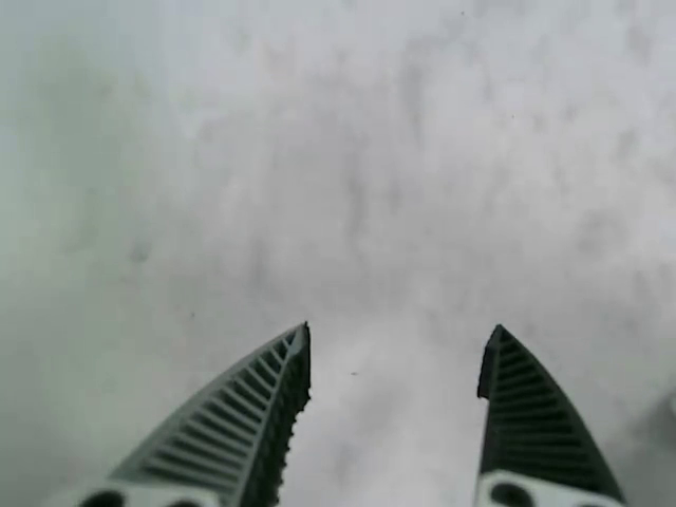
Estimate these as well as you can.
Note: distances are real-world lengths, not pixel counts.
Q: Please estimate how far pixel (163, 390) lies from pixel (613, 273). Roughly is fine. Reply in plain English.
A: About 154 mm apart.
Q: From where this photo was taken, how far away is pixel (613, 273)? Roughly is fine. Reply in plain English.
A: The depth is 150 mm.
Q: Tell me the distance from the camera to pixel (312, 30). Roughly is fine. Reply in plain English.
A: Estimated at 164 mm.
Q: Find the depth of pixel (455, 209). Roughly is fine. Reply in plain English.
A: Its depth is about 157 mm.
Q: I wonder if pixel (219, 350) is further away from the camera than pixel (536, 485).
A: Yep
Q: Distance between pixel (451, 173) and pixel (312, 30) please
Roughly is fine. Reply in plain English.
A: About 69 mm, straight-line.
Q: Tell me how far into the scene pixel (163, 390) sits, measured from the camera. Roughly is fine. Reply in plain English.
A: 168 mm from the camera.
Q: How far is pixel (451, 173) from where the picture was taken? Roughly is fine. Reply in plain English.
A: I'd say 157 mm.
